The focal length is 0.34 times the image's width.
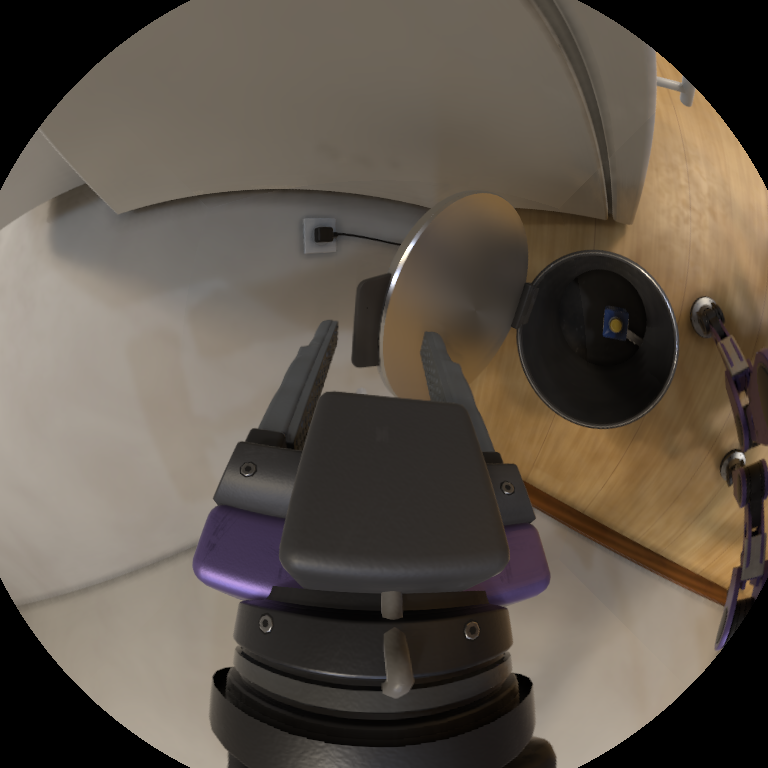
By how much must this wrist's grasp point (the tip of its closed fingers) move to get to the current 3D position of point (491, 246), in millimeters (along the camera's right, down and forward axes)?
(107, -103, 47)

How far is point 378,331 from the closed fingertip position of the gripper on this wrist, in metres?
0.029

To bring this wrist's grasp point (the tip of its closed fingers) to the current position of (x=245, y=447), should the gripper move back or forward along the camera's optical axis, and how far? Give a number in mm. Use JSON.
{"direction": "back", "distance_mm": 105}

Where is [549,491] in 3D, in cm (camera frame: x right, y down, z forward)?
(56.8, 36.9, 71.2)

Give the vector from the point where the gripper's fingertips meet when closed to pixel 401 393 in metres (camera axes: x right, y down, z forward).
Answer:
(0.019, 0.040, 0.086)

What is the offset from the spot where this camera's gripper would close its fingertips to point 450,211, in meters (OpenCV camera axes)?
(0.052, -0.099, -0.005)

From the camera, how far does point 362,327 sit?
0.181m

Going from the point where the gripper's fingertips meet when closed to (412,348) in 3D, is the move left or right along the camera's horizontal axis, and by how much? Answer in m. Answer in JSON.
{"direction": "right", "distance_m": 0.027}

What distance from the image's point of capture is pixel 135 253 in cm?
26.7

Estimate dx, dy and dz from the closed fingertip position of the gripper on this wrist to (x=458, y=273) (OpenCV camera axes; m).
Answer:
(0.067, -0.066, 0.040)

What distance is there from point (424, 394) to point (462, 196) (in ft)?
0.658

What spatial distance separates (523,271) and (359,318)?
0.802 ft

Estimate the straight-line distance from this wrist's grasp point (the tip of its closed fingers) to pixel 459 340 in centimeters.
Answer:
13.2

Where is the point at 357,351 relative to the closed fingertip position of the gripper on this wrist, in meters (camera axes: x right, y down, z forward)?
(-0.017, 0.006, 0.025)

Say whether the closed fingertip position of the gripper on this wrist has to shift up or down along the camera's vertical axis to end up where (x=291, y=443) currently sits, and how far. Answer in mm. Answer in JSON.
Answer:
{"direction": "down", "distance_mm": 50}

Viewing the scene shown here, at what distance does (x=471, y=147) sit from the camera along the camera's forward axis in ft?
0.699

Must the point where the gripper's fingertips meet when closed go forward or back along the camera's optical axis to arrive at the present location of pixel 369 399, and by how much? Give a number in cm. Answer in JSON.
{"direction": "back", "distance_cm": 11.6}

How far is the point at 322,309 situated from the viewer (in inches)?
23.64

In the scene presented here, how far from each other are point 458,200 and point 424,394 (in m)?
0.196

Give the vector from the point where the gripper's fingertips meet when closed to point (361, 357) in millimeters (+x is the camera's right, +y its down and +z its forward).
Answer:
(-15, 10, 31)
